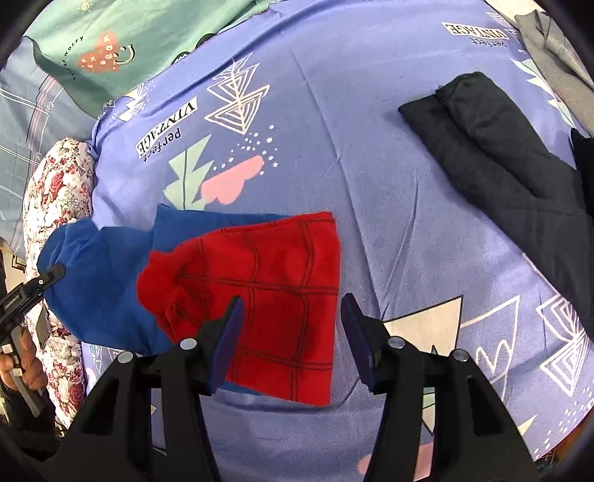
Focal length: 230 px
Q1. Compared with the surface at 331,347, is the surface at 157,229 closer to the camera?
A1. no

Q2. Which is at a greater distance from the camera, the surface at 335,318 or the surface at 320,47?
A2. the surface at 320,47

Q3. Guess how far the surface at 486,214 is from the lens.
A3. approximately 146 mm

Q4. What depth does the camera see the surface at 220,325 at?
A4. approximately 91 mm

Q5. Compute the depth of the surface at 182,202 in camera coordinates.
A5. approximately 283 mm

